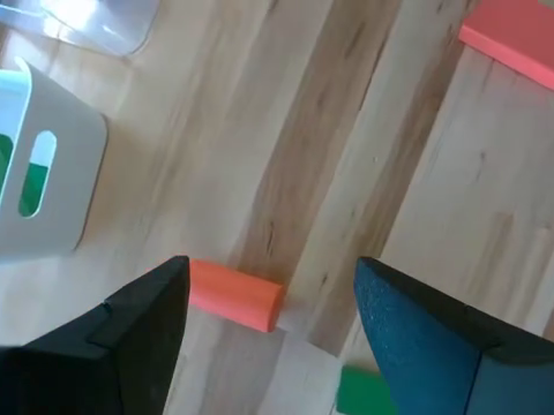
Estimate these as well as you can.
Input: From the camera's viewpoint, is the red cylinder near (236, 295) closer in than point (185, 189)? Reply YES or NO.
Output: YES
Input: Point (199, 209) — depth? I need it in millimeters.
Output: Somewhere near 263 millimeters.
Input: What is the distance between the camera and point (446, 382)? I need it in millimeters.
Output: 71 millimeters or so.
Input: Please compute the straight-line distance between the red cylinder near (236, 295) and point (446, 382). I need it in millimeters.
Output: I'd say 163 millimeters.
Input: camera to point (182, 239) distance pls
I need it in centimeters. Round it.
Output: Maybe 26 centimeters.
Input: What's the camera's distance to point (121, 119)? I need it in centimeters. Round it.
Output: Its depth is about 29 centimeters.
